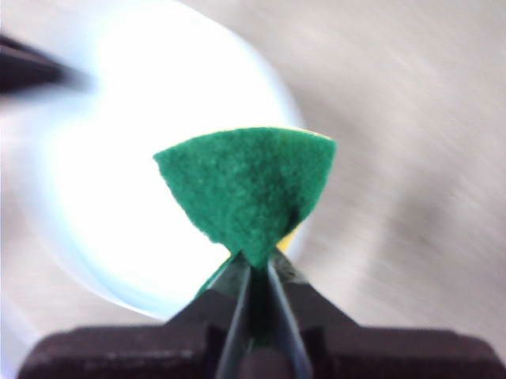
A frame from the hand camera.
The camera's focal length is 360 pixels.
Q: I'm wondering whether the sponge is less wide than 30mm.
A: no
Q: How far does the camera sit from the sponge, in mm? No need to be exact.
A: 125
